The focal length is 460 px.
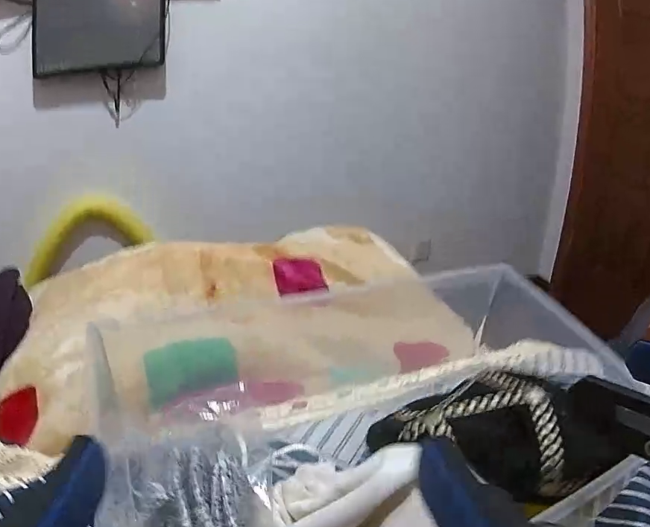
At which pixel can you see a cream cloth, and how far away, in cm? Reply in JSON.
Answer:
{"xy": [360, 525], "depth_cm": 14.0}

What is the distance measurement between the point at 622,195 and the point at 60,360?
217.5 centimetres

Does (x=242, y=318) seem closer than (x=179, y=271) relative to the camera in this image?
Yes

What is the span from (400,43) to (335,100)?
352 mm

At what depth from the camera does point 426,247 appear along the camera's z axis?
1.94 m

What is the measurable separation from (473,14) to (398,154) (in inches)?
28.11

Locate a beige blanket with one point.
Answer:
(233,301)

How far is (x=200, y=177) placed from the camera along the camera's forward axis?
1438 mm

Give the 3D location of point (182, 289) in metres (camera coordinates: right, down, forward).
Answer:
(-0.209, 0.037, 0.652)

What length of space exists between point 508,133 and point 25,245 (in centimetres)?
197.5

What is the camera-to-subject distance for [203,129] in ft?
4.55

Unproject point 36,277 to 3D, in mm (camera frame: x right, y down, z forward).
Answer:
(-933, 22, 1283)

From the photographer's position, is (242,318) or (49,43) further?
(49,43)

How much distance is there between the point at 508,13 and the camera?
169.2 cm

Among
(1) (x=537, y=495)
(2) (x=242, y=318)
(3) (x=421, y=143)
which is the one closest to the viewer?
(1) (x=537, y=495)

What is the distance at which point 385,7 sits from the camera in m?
1.48

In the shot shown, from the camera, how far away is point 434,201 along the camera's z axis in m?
1.87

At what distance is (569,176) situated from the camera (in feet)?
6.85

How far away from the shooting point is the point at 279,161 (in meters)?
1.54
